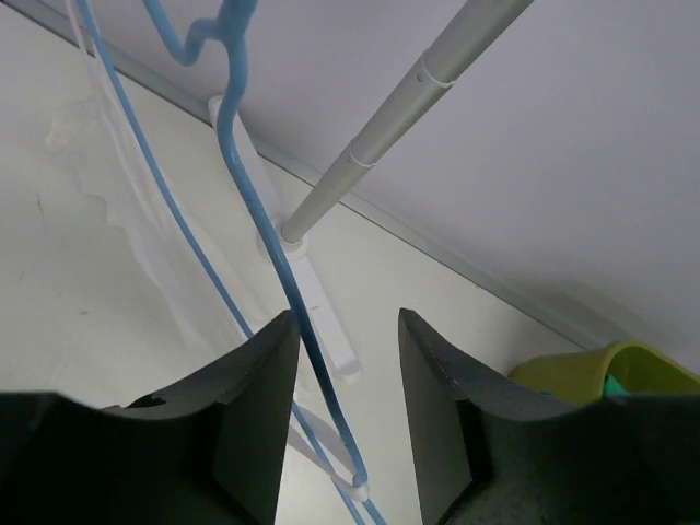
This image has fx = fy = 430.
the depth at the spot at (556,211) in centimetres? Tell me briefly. Estimated at 49.0 centimeters.
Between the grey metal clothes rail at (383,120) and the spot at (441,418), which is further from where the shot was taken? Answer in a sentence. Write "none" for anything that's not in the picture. The grey metal clothes rail at (383,120) is further away.
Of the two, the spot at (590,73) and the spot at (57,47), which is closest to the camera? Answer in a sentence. The spot at (590,73) is in front.
